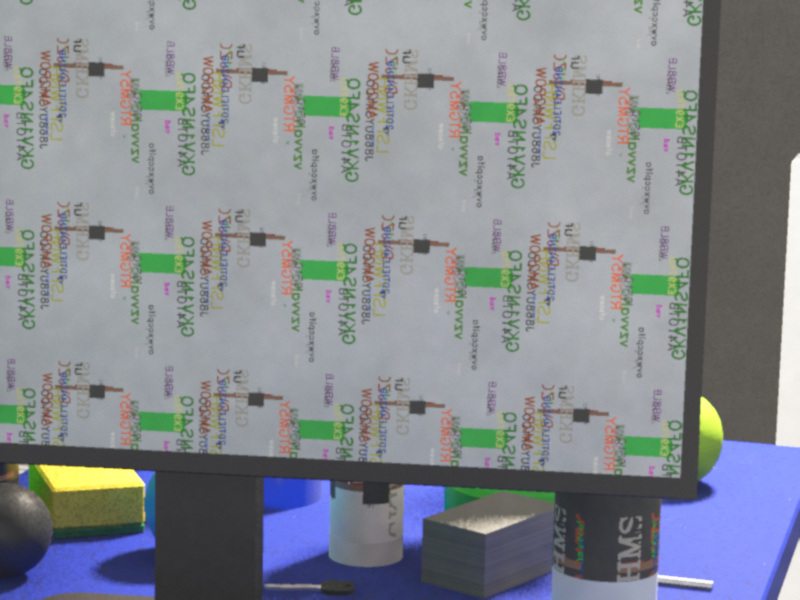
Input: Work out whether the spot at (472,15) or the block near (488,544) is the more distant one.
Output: It's the block near (488,544).
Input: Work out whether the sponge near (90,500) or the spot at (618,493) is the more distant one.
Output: It's the sponge near (90,500).
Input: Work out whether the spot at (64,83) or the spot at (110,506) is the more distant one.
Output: It's the spot at (110,506).
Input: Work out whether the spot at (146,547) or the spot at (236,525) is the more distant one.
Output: It's the spot at (146,547).
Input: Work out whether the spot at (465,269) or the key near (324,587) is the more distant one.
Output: It's the key near (324,587).
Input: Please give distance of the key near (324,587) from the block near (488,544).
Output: Somewhere around 0.3 feet.
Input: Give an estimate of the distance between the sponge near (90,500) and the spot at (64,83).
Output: Roughly 1.2 feet.
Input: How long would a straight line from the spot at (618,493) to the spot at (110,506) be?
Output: About 1.3 feet apart.
